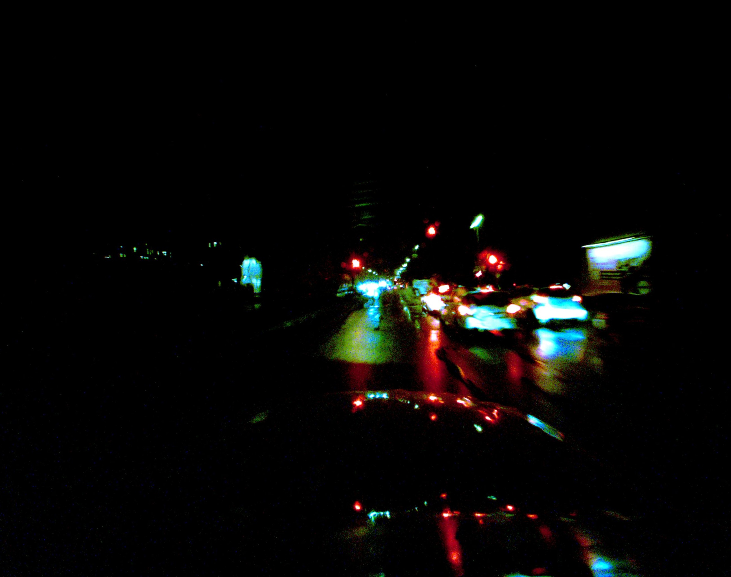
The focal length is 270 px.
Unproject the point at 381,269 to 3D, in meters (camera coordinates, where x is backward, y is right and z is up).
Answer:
(-57.03, 2.33, 3.55)

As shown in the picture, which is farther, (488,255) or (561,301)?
(488,255)

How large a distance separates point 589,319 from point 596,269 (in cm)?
759

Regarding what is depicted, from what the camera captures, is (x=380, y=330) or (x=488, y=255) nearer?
(x=380, y=330)

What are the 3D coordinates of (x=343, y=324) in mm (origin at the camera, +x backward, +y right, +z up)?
(-10611, -1068, -1447)

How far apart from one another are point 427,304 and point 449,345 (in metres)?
7.32

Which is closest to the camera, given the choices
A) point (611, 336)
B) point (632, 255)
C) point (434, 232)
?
point (611, 336)

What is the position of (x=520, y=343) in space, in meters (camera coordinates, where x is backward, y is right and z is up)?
(-6.96, 3.82, -1.42)

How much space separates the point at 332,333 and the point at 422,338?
2.86m

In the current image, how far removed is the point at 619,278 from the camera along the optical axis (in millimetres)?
13400

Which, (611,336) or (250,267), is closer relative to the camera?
(611,336)

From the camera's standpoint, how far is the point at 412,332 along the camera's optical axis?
8526 mm

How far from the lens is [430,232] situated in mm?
23149

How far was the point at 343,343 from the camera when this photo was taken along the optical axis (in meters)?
7.16

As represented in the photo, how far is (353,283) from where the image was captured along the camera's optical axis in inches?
932

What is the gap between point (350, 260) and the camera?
23631 millimetres

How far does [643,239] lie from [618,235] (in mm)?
1402

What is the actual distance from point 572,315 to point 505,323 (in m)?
3.77

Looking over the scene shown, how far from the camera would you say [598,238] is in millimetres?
14746

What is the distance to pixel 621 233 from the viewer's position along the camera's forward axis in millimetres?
13319

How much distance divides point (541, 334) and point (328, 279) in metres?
11.0

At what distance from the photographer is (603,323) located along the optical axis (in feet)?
21.8

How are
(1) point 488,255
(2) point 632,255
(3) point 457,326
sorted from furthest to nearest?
(1) point 488,255
(2) point 632,255
(3) point 457,326
